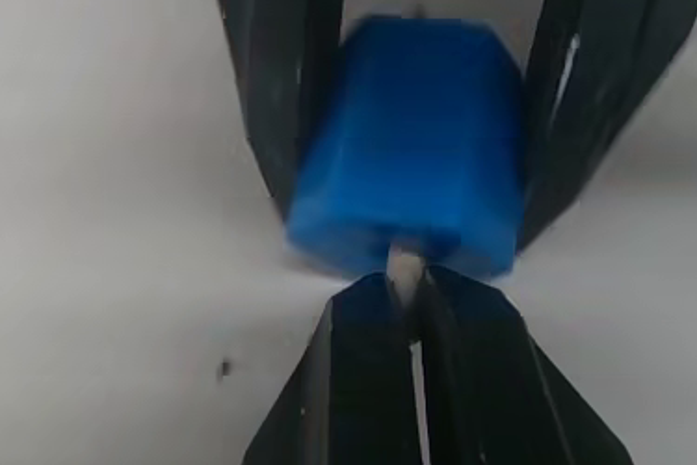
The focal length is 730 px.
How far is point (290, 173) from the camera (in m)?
0.105
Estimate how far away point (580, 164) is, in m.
0.096
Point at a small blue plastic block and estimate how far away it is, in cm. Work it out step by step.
Position in the image: (409, 166)
Edge pixels: (313, 143), (521, 149)
Apparent size = √((521 - 313)² + (149 - 143)²) = 208 px
Real size ≈ 2.8 cm
Distance from the camera = focal length × real size / apparent size = 730 × 2.8 / 208 = 9.8 cm
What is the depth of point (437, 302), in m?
0.084
